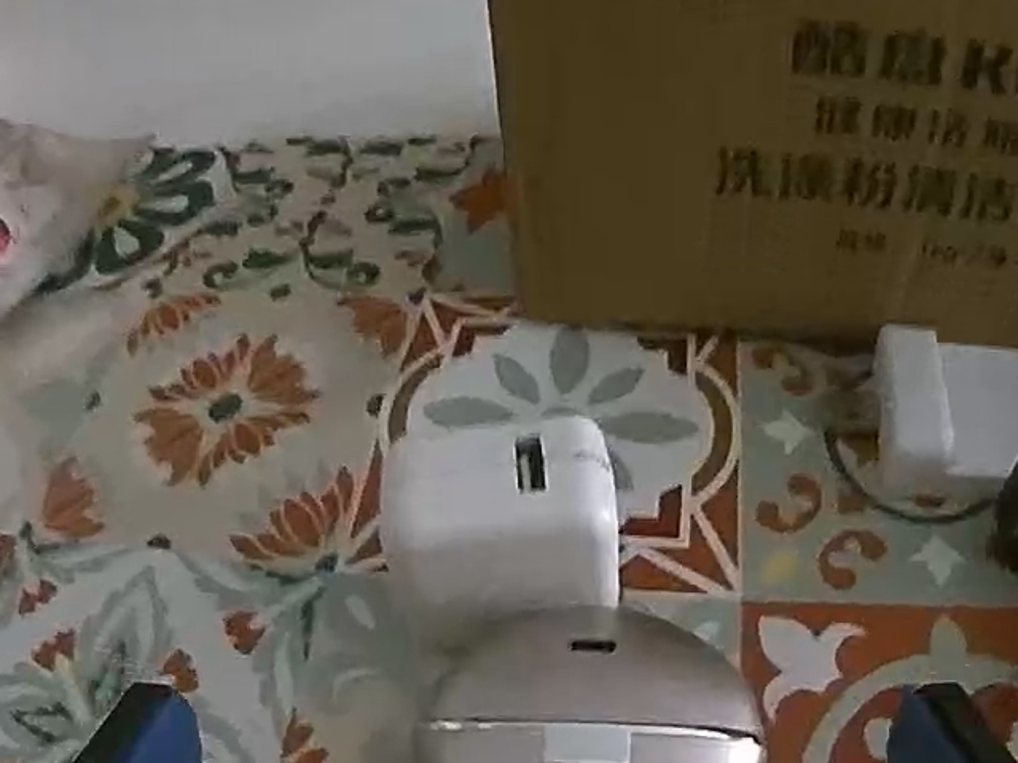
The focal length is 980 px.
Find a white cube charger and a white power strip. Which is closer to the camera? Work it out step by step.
White cube charger: at (496, 524), depth ≈ 17.5 cm
White power strip: at (956, 408), depth ≈ 23.2 cm
Compare the depths: 17.5 < 23.2
Closer: white cube charger
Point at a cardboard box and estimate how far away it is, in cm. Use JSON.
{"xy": [869, 27], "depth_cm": 18.5}
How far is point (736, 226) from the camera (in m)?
0.23
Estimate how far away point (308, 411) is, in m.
0.26
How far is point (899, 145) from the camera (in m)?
0.20
